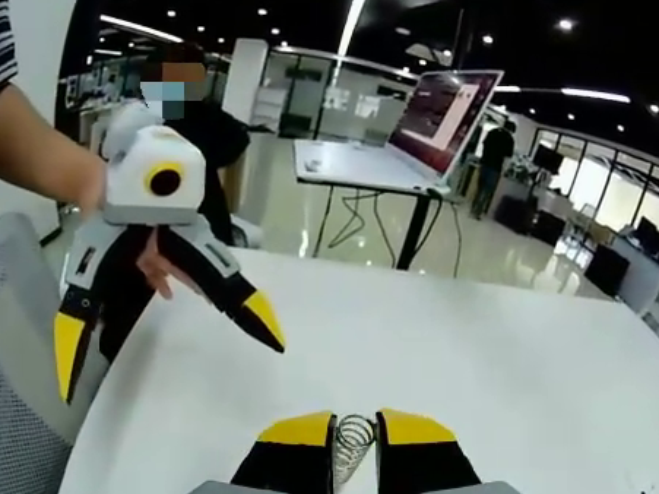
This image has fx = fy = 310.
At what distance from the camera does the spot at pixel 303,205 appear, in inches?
About 127.5 in.

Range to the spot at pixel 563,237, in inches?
About 161.7 in.

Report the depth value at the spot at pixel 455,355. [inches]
About 13.7 in.

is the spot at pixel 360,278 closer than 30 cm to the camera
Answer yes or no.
No.

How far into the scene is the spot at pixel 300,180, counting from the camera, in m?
About 0.468 m.

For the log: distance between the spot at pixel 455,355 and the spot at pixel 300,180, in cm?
About 33.4 cm.

